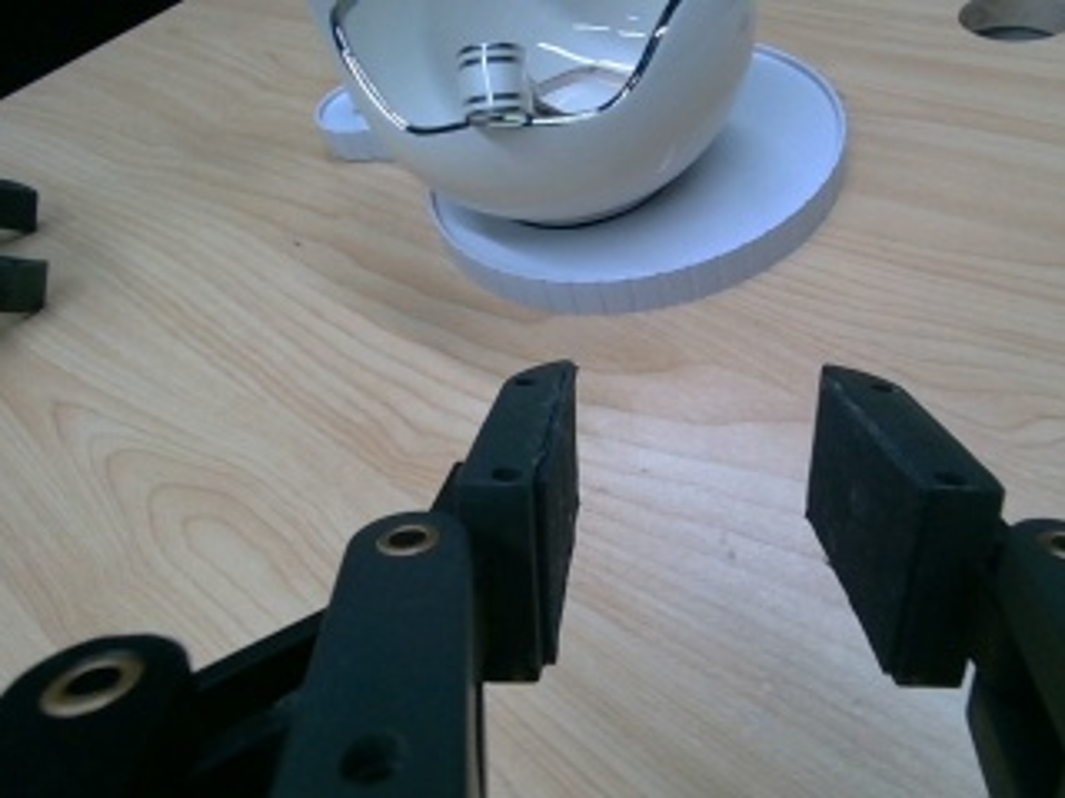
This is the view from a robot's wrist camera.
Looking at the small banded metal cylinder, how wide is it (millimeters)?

18

